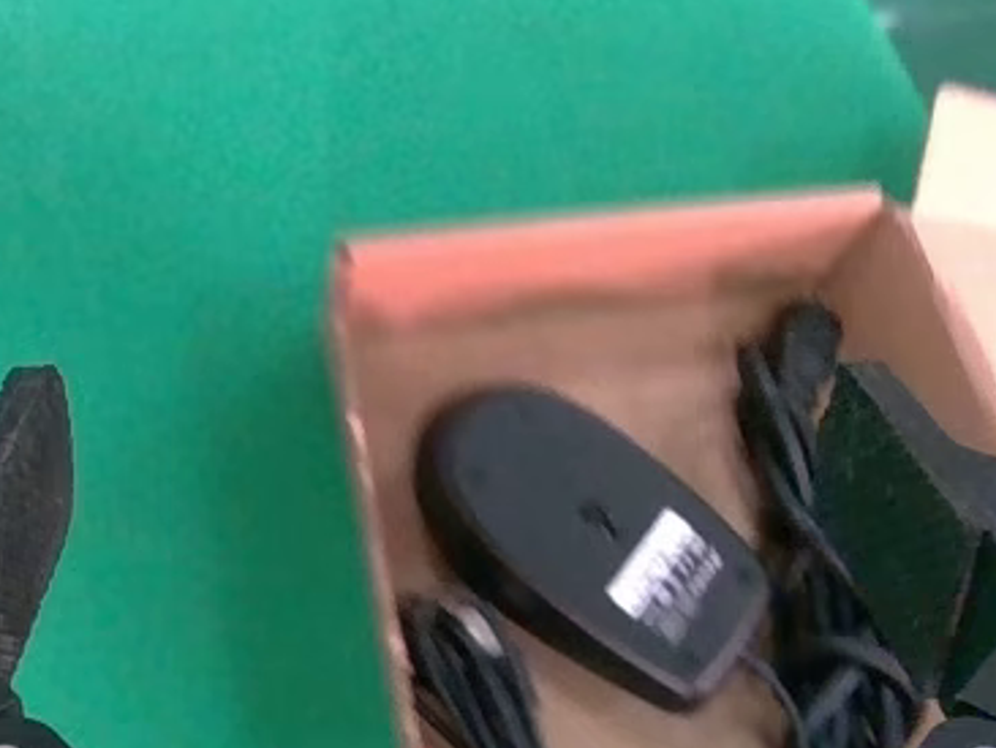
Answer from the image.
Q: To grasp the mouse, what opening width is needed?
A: 6.3 cm
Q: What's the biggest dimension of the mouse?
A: 10.9 cm
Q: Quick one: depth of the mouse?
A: 33.8 cm
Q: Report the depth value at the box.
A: 36.4 cm
